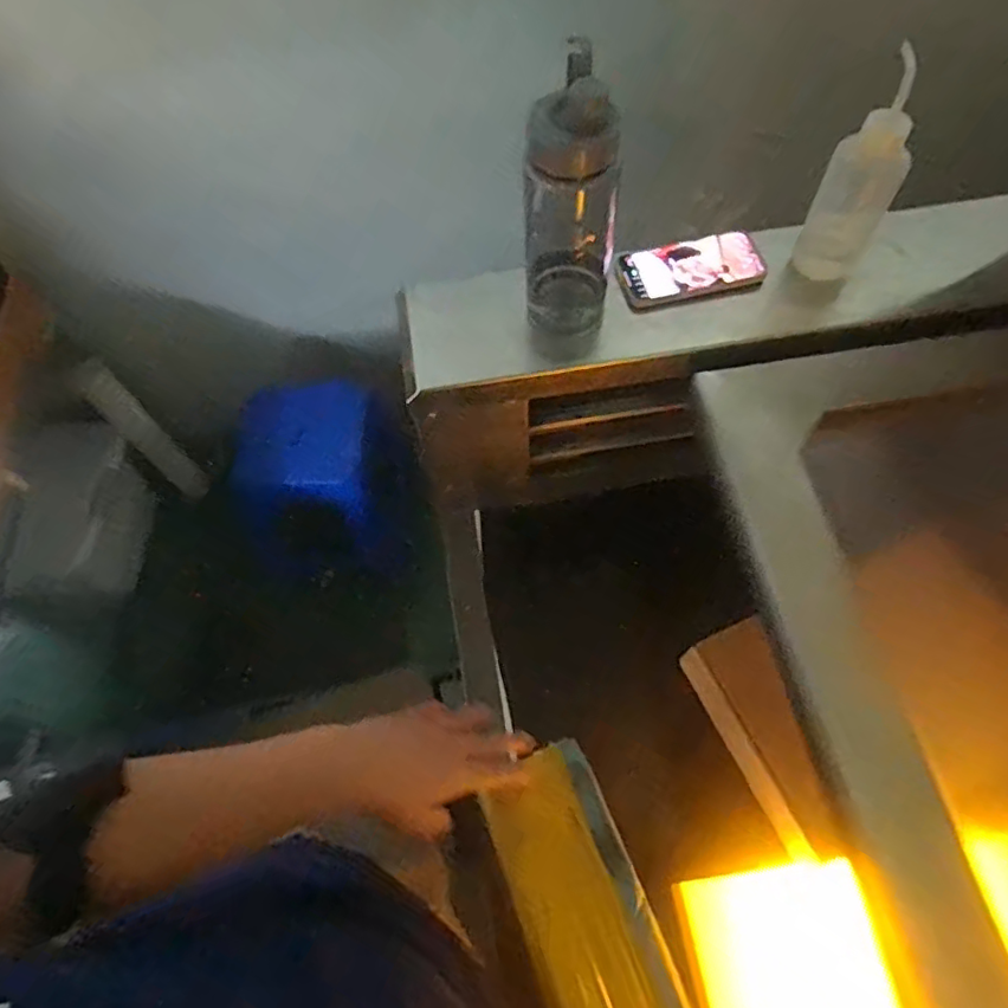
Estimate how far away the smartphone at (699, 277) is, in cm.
77.5
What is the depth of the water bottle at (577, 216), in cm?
67.2
